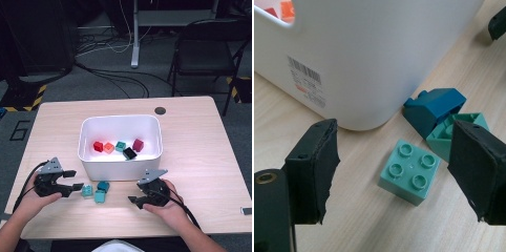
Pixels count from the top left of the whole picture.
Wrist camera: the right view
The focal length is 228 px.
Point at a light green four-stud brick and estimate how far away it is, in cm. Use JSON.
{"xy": [409, 171], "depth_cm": 14.7}
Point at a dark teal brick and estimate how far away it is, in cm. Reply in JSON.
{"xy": [434, 108], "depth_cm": 16.1}
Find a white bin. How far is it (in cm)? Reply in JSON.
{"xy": [374, 58], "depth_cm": 10.8}
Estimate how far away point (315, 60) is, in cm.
11.7
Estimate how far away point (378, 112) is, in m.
0.15
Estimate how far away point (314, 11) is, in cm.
9.2
